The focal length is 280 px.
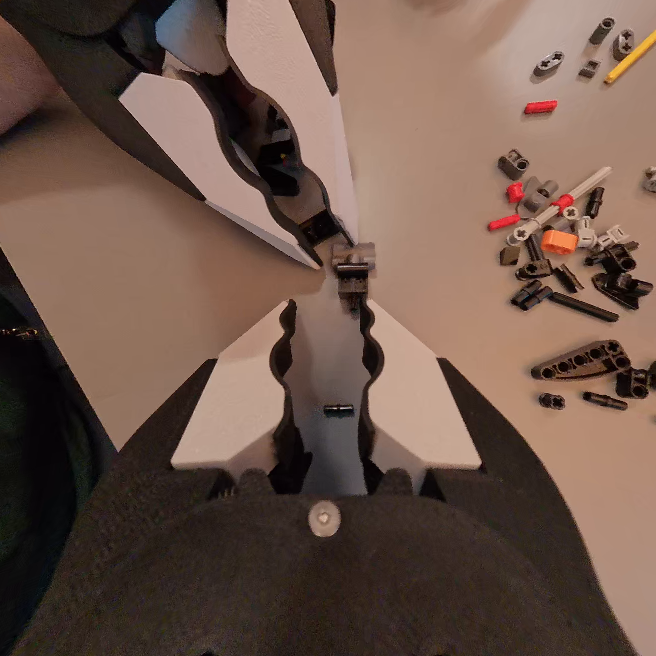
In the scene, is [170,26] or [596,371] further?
[596,371]

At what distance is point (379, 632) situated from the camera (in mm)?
38

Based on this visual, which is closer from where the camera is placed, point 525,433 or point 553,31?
point 525,433

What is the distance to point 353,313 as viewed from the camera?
15.8 cm

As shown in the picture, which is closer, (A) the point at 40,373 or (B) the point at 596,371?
(B) the point at 596,371

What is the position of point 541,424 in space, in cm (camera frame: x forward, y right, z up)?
(13.9, 10.7, -4.9)

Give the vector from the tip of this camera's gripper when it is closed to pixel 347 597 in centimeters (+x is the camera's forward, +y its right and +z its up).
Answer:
(-11.2, 0.2, -5.5)

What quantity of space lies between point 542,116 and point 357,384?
18.8 cm

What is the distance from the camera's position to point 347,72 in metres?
0.178

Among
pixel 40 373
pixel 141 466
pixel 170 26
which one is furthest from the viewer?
pixel 40 373

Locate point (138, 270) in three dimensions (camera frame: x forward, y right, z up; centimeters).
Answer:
(17.7, -12.2, 3.7)

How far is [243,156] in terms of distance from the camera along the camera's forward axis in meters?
0.158

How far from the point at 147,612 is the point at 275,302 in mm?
137

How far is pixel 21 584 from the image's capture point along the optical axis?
0.183 meters

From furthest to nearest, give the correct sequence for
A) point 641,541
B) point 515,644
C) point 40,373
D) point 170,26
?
point 40,373 > point 641,541 > point 170,26 > point 515,644

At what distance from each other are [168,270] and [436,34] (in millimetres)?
226

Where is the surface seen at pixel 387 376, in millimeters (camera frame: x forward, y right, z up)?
(86, 19, -15)

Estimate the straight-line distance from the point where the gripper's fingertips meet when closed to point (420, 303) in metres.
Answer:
0.051

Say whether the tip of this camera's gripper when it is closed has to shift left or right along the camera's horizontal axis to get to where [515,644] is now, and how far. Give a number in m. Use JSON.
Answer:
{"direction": "right", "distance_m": 0.025}

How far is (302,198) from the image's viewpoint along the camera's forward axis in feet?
0.561

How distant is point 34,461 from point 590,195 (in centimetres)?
38.7

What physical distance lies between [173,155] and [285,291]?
0.265 feet

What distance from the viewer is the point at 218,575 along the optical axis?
4.3 centimetres

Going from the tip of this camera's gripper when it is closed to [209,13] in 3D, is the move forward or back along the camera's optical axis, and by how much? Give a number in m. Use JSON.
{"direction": "back", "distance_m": 0.052}

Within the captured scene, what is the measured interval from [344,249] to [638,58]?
0.653 feet

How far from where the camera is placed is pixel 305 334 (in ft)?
0.523

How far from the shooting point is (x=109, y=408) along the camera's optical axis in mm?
167
